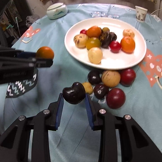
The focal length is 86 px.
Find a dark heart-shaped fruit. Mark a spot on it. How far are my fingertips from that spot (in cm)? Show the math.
Where the fingertips would meet: at (75, 97), depth ≈ 12.9 cm
Dark heart-shaped fruit: at (74, 92), depth ≈ 10.9 cm
Forward = object depth - fingertip depth = 10.9 - 12.9 = -2.0 cm
Right of the fingertips ≈ -0.2 cm
Down from the fingertips ≈ -1.2 cm
Distance = sqrt(forward^2 + right^2 + down^2) = sqrt((-2.0)^2 + (-0.2)^2 + (-1.2)^2) = 2.3 cm
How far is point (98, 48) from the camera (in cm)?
18.6
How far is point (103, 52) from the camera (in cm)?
22.2
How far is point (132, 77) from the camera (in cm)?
14.7
